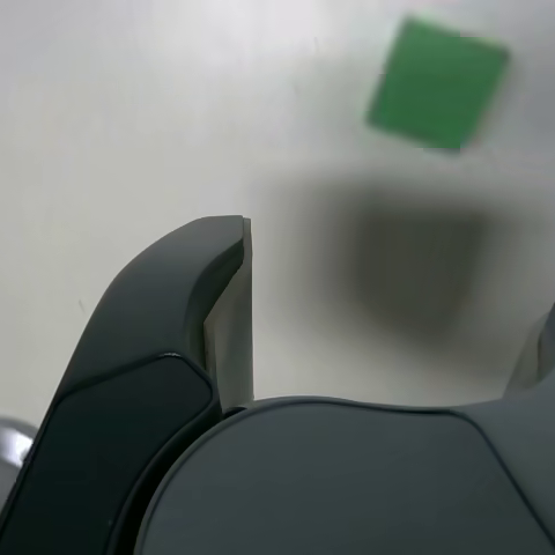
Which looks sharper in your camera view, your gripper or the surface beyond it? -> My gripper looks sharper, while the surface beyond it is blurry.
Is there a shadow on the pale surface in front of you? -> Yes, there is.
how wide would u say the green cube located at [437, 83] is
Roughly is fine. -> 5 cm
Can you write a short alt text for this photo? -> A dark robot gripper above a pale surface with a blurry green block on it.
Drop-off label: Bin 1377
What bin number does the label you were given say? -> Bin 1377
